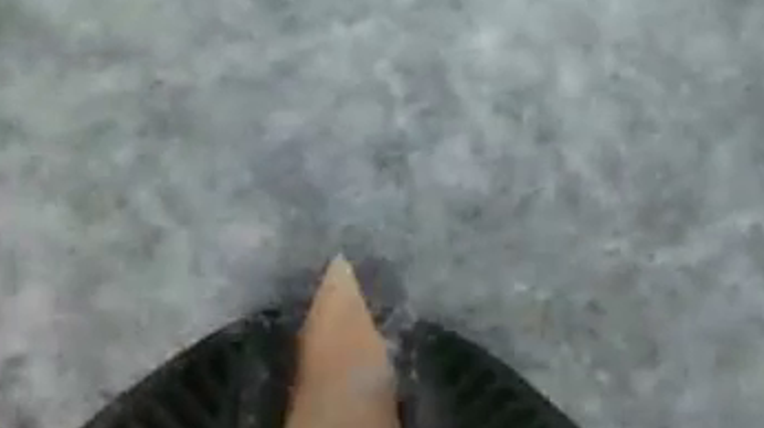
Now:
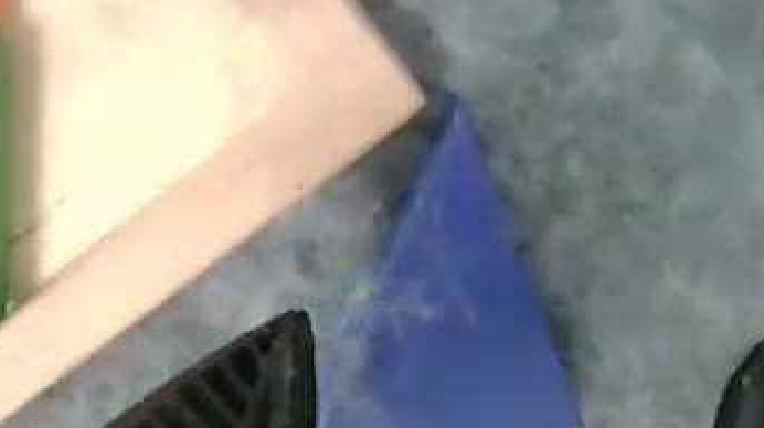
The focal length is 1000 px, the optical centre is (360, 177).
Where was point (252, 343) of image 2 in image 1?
on the gripper
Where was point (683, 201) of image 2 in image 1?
out of view
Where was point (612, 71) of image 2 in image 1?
out of view
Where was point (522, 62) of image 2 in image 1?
out of view
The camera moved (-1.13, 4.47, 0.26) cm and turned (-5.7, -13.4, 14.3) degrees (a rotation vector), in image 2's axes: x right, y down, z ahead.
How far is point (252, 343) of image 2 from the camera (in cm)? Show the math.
Same point in image 1: it moves with the camera, so can't triangulate
Depth ≈ 11.8 cm
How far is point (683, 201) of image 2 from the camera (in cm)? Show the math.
Same point in image 1: out of view, so can't triangulate
Depth ≈ 13.6 cm
